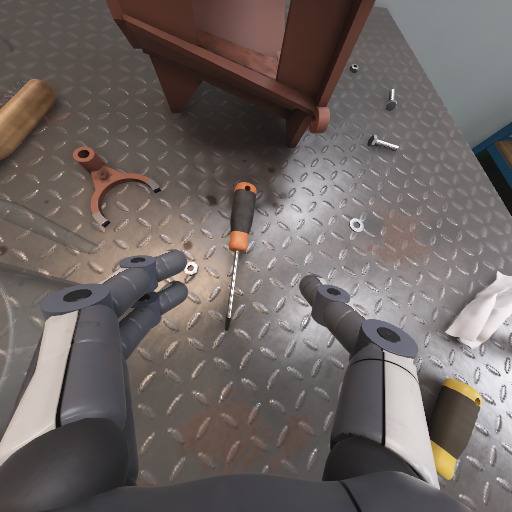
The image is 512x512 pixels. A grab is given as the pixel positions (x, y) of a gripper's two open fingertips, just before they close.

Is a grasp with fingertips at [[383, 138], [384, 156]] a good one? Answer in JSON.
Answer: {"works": true}

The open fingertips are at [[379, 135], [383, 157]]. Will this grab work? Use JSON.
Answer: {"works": true}

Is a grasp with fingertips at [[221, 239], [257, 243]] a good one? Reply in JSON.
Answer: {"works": true}

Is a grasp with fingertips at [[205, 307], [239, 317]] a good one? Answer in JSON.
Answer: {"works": false, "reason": "off_balance"}

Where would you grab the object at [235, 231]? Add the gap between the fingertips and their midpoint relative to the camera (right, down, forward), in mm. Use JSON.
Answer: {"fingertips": [[221, 252], [253, 256]], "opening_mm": 46, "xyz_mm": [-26, -2, 254]}

